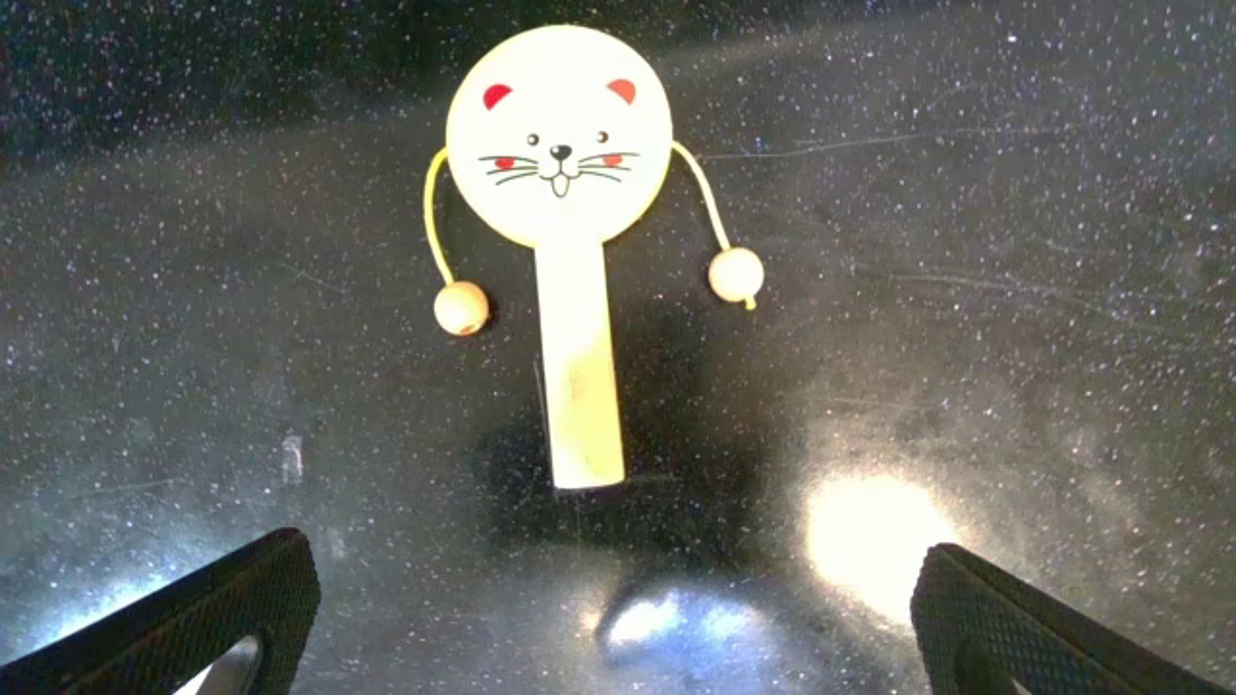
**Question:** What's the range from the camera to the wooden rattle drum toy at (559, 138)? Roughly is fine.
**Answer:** 5 inches.

